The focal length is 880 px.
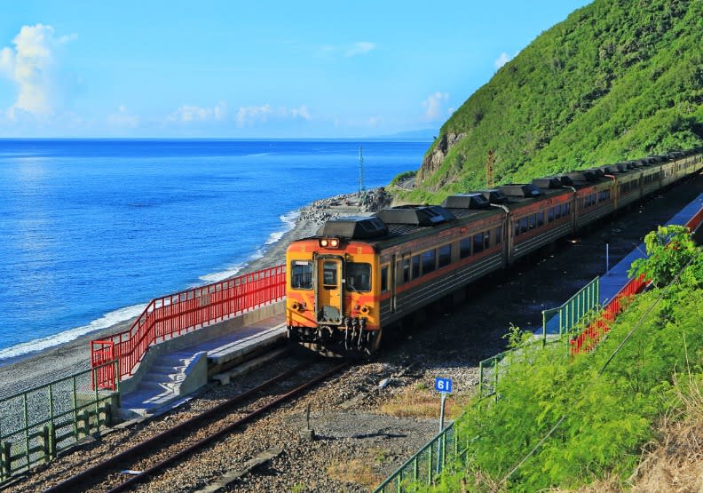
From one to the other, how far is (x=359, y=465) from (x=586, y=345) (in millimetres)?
4092

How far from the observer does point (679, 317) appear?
1378cm

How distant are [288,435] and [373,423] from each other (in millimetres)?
1724

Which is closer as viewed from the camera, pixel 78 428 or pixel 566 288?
pixel 78 428

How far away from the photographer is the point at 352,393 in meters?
18.2

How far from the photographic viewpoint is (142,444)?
1509 centimetres

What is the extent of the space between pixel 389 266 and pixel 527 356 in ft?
28.4

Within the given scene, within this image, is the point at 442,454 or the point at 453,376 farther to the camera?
the point at 453,376

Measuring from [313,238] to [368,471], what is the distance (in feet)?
25.0

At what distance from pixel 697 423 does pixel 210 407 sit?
10.2 m

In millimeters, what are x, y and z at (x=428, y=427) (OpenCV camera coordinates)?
(1395, 3290, 16031)

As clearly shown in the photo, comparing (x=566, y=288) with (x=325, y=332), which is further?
(x=566, y=288)

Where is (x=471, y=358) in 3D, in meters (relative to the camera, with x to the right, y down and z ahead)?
(2.81, 2.61, 20.59)

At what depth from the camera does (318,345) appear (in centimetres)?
2081

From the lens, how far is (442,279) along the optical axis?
76.6 ft

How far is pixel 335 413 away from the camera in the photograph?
55.9 ft

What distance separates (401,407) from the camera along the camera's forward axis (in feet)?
56.6

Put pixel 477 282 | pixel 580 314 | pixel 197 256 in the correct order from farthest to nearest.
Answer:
1. pixel 197 256
2. pixel 477 282
3. pixel 580 314

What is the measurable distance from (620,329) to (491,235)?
1427 centimetres

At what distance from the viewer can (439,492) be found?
913 centimetres

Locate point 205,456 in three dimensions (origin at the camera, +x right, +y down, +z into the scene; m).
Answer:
(-2.43, 3.49, 14.71)

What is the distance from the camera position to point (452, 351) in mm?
21234

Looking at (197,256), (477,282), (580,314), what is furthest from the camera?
(197,256)
